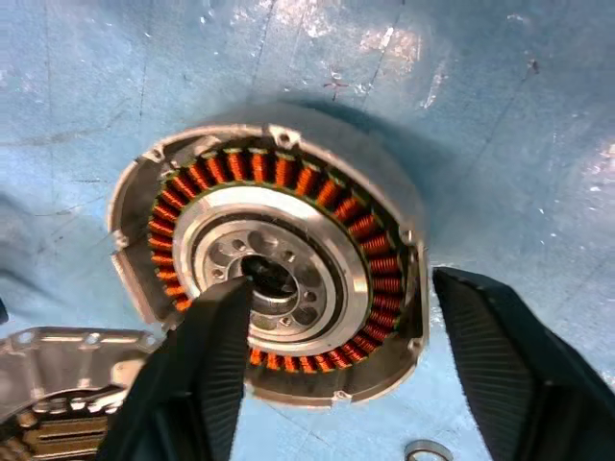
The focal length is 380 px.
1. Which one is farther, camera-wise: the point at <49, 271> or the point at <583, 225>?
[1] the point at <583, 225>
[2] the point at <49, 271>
2
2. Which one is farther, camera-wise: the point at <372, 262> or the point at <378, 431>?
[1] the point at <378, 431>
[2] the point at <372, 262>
1
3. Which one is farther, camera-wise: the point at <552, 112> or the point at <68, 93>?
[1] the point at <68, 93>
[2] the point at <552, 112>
1
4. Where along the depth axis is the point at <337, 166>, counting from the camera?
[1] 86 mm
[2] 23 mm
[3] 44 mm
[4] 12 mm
1
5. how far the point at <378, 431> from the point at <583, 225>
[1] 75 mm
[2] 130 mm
2
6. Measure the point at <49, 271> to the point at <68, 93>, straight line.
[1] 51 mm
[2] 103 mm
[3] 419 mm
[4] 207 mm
2
